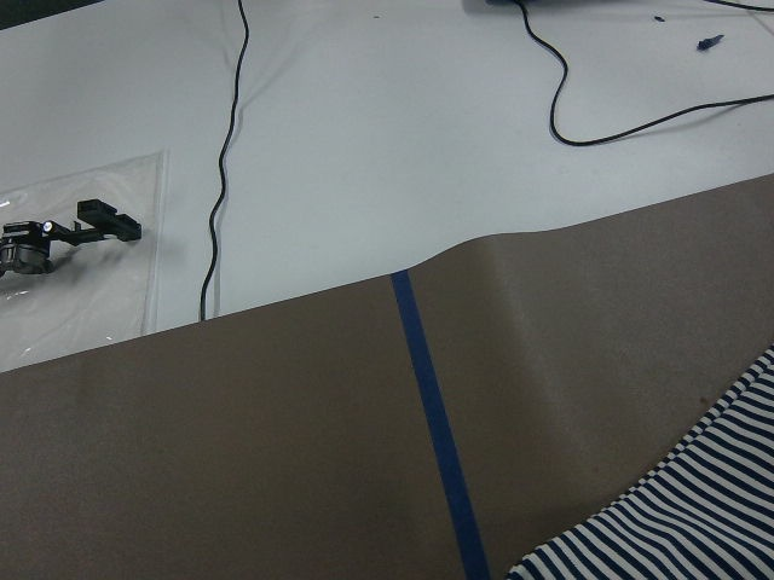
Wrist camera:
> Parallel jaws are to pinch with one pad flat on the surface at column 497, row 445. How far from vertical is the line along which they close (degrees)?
~0°
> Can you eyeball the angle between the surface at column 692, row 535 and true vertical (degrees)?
~62°
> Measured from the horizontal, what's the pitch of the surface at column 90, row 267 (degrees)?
~0°
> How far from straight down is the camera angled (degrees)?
~35°
